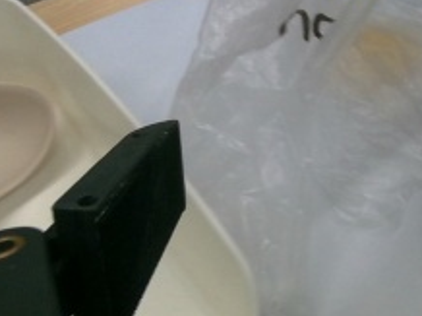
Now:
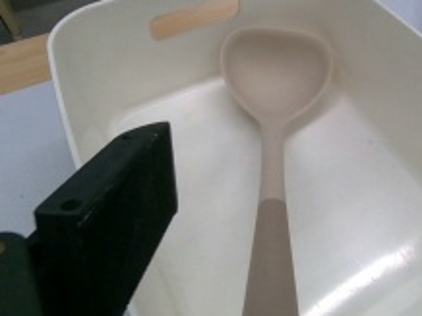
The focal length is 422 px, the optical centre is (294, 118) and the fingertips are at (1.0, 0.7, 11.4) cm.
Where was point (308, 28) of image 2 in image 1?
[26, 75]
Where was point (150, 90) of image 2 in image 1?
out of view
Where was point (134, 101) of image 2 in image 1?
out of view
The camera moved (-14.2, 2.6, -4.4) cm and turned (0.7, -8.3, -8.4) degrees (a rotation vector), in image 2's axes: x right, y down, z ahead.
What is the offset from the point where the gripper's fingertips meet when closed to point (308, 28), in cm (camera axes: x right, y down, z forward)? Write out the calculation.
Match in image 1: (26, 75)
Lens distortion: small
With the camera's turn undone = (26, 75) rotated by (-0.7, 8.3, 8.4) degrees = (113, 52)
Parallax in x = 113 - 308 = -195 px
Pixels from centre = 113 - 294 = -181 px
Depth = (focal length * move right - pixels from centre * move ahead) / parallax = (422 * (-14.2) - (-181) * (-4.4)) / (-195) = (-5992.4 - 796.4) / (-195) = -6788.8 / (-195) = 34.8 cm
Right of the camera = (x - centre x) * depth / focal length = (308 - 294) * 34.8 / 422 = 1.2 cm
Down from the camera = (y - centre y) * depth / focal length = (28 - 118) * 34.8 / 422 = -7.4 cm
From the fingertips = (right, down, depth) - fingertips = (1.2, -7.4, 34.8) - (1.0, 0.7, 11.4) = (0.2, -8.1, 23.4) cm
If I closed now, would that point be between the fingertips? no
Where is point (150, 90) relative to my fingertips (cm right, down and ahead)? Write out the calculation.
Match in image 1: out of view, so can't triangulate
Depth by eye ≈ 32.6 cm
Right of the camera = (x - centre x) * depth / focal length = (150 - 294) * 32.6 / 422 = -11.1 cm
Down from the camera = (y - centre y) * depth / focal length = (90 - 118) * 32.6 / 422 = -2.2 cm
From the fingertips = (right, down, depth) - fingertips = (-11.1, -2.2, 32.6) - (1.0, 0.7, 11.4) = (-12.1, -2.9, 21.2) cm
If I closed now, would that point be between the fingertips? no
